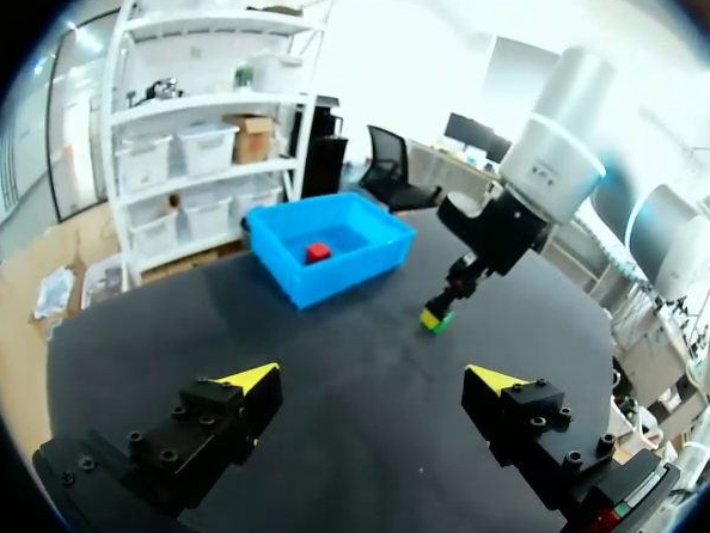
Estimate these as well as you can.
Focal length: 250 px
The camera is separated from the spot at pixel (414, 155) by 314.6 cm.
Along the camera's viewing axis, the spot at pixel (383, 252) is 38.6 cm out.
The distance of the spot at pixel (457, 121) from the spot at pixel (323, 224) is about 307.0 cm.
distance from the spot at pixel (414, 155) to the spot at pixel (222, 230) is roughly 271.8 cm
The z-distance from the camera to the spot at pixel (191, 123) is 113.7 cm.
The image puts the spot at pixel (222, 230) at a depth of 134.9 cm.
